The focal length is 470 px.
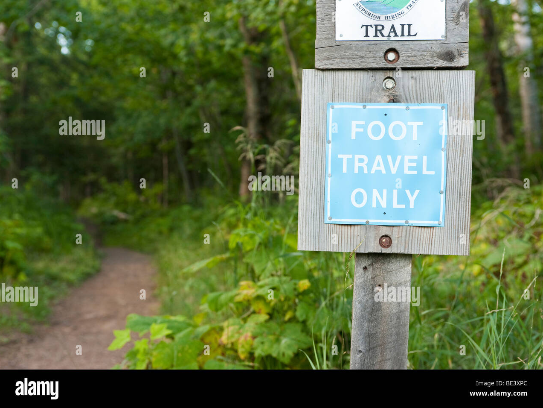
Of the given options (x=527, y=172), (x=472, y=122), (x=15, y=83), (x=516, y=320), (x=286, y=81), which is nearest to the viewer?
(x=472, y=122)

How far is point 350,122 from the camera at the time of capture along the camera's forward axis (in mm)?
1863

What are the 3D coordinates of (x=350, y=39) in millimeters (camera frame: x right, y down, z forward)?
(322, -666, 1903)

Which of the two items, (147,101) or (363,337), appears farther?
(147,101)

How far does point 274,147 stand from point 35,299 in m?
4.37

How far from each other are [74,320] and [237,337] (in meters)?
3.80

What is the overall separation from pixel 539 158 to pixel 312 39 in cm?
586

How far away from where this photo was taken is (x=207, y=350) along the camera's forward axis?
10.2 ft

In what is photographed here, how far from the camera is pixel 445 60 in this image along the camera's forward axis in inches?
73.4

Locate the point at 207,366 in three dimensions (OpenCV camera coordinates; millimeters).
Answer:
(-384, 974, 2820)

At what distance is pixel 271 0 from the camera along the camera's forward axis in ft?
22.0

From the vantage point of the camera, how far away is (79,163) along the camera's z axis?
24.4 meters

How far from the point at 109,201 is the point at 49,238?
15.2m

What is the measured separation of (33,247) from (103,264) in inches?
75.4

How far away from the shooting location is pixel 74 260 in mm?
8858

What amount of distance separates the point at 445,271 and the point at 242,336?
170 cm

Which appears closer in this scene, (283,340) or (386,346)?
(386,346)

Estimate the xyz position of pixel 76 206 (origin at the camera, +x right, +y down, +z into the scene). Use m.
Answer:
(-12.23, 0.19, 29.45)

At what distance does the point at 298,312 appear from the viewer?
9.72 ft

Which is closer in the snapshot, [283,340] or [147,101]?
[283,340]

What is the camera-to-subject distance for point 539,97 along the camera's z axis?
11.5m

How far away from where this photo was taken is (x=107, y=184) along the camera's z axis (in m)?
26.2

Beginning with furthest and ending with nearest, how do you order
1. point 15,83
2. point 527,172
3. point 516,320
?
point 15,83 > point 527,172 > point 516,320
